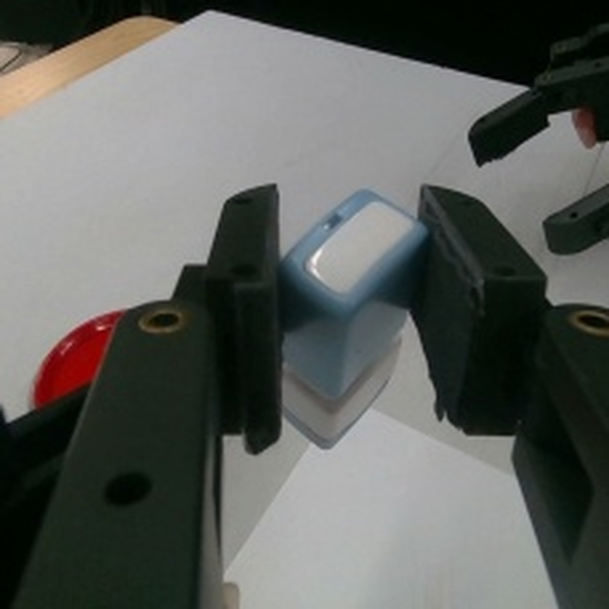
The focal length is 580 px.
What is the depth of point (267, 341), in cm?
8.3
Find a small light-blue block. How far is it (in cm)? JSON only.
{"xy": [347, 320], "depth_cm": 9.9}
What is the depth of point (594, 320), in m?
0.079
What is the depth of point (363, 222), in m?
0.105
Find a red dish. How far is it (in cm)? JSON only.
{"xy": [75, 360], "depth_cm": 24.7}
